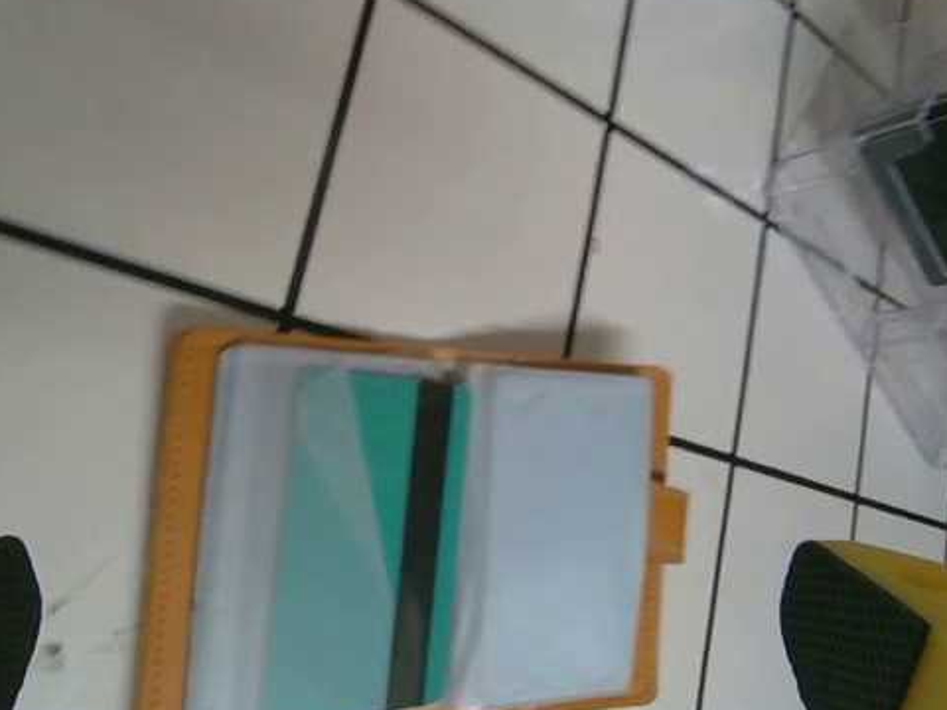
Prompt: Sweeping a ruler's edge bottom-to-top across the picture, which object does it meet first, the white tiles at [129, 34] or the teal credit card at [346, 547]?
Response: the teal credit card

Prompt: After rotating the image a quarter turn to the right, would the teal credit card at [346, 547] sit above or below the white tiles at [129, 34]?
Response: below

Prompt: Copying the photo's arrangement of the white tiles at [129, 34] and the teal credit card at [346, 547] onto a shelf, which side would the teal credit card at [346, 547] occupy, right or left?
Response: right

